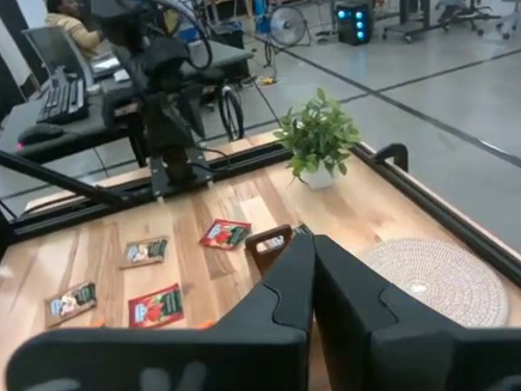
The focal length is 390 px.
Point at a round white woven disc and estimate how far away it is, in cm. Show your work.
Pixel: (437, 273)
Endpoints: (384, 241), (507, 313)
Size in the image = √((507 − 384)² + (313 − 241)²) = 143 px
Actual size ≈ 17.7 cm
Distance = focal length × actual size / size in the image = 390 × 17.7 / 143 = 48.3 cm
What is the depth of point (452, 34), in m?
4.739
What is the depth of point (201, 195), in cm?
79.3
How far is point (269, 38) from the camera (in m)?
5.115
